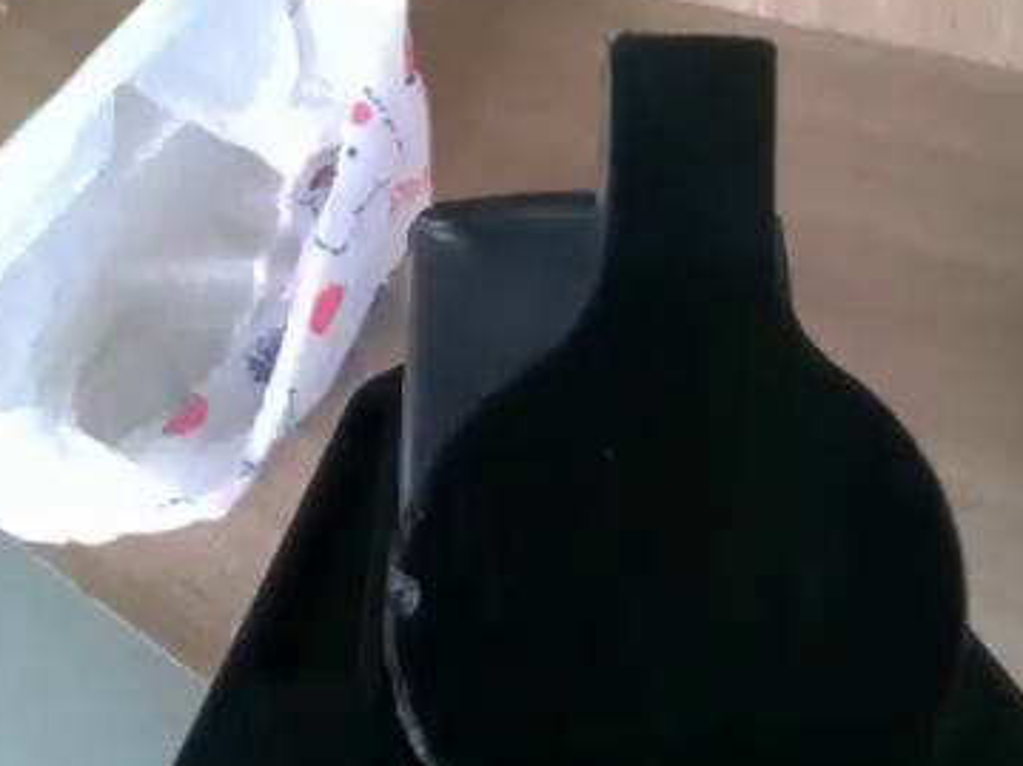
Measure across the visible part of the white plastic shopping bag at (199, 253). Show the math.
Physical span: about 19.2 cm
Endpoints: (35, 118), (338, 368)
Span in the image = sqrt((338 - 35)^2 + (368 - 118)^2) = 393 px
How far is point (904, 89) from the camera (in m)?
0.506
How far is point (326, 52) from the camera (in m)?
0.502
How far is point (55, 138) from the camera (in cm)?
45.6
